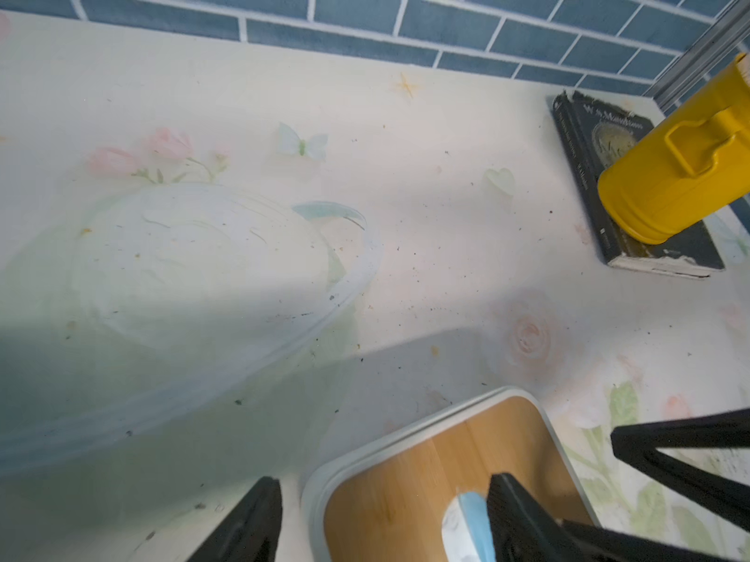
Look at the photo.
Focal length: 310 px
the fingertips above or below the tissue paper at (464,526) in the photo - above
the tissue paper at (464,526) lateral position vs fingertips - 32 millimeters right
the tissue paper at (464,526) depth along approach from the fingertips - 14 millimeters
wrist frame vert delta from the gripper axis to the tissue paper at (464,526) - 46 millimeters down
